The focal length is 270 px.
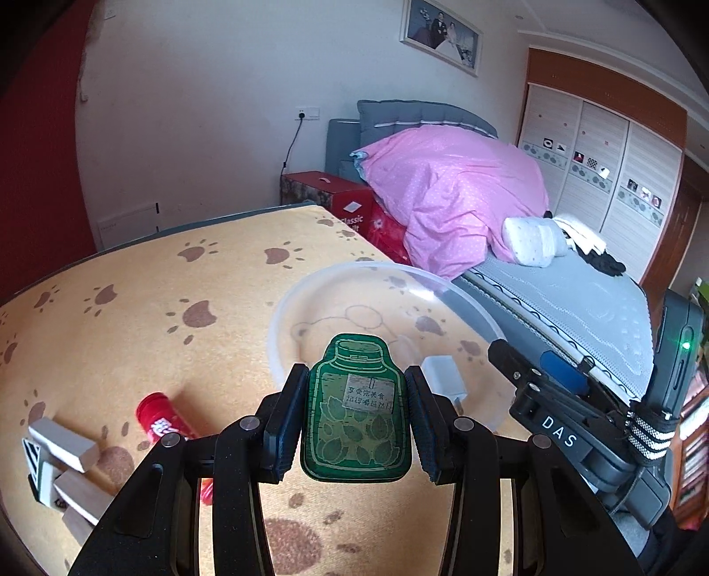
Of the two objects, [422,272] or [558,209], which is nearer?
[422,272]

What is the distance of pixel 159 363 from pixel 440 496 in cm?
26.0

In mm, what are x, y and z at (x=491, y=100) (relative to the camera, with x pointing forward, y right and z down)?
(2072, 1457, -2145)

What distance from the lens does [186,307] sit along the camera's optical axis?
0.850ft

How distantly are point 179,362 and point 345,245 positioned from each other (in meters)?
0.284

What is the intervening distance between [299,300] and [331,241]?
178 mm

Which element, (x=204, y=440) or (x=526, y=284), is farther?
(x=526, y=284)

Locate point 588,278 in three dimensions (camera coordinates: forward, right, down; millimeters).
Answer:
(1176, 1371, -131)

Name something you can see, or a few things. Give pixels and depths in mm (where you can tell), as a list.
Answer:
- green bottle-shaped tag (356,425): 93 mm
- red tube (163,420): 140 mm
- table (132,283): 271 mm
- clear bowl (283,310)
- white charger (443,377): 214 mm

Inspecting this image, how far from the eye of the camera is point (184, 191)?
120.7 cm

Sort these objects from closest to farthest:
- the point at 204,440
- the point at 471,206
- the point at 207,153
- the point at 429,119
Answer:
1. the point at 204,440
2. the point at 471,206
3. the point at 207,153
4. the point at 429,119

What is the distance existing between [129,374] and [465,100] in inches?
113.14

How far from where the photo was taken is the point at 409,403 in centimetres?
10.0

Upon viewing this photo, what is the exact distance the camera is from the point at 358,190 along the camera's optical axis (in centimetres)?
129.8

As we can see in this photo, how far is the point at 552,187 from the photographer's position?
8.325 ft

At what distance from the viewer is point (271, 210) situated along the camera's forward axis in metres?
0.479

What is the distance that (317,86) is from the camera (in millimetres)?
1264

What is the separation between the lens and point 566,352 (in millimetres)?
791
